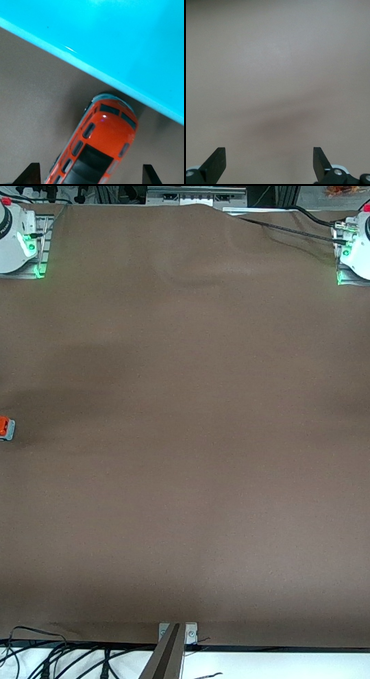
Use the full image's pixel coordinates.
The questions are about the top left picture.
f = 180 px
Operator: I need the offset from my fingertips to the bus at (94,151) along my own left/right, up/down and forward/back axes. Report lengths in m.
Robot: right: 0.003 metres / up: 0.023 metres / back: 0.017 metres
